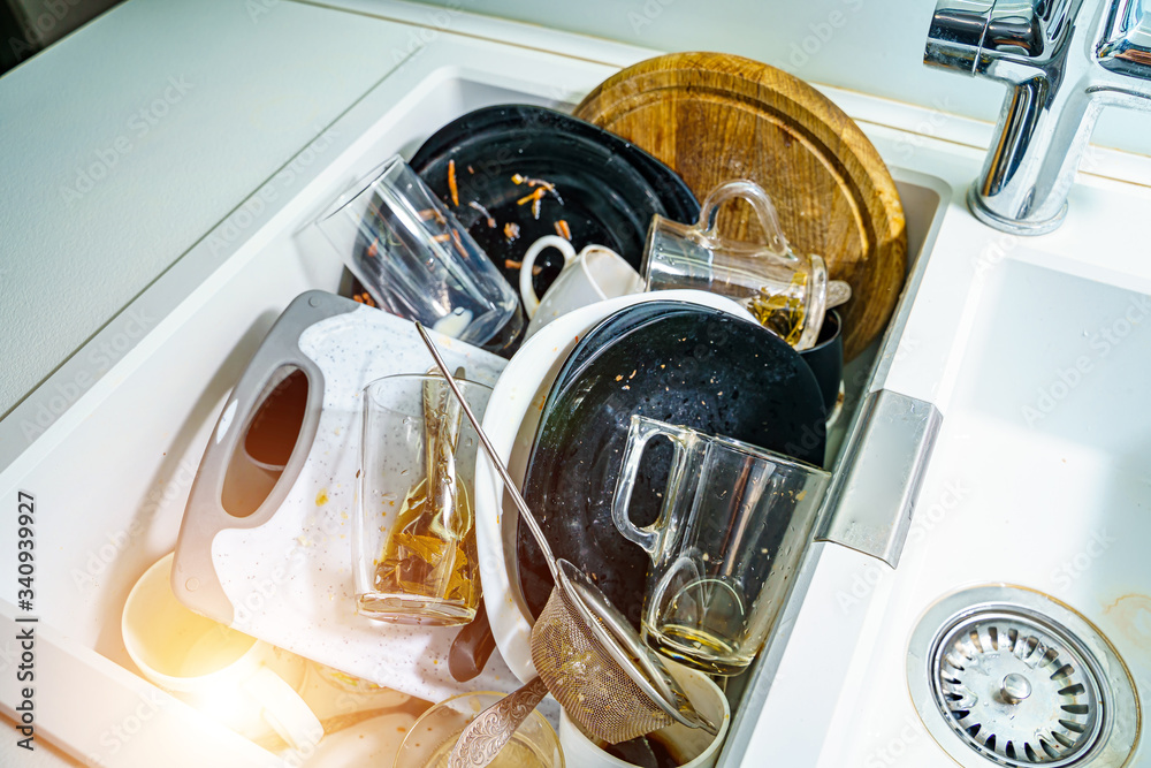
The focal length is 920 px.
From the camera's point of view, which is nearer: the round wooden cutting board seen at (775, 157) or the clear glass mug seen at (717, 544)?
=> the clear glass mug
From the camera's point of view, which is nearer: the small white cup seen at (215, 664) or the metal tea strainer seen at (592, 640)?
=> the metal tea strainer
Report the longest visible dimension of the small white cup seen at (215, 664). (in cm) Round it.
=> ~11 cm
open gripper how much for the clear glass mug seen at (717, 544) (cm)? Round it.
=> ~10 cm
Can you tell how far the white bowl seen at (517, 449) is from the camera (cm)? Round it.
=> ~42 cm
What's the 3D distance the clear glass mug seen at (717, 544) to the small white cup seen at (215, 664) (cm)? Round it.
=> ~24 cm
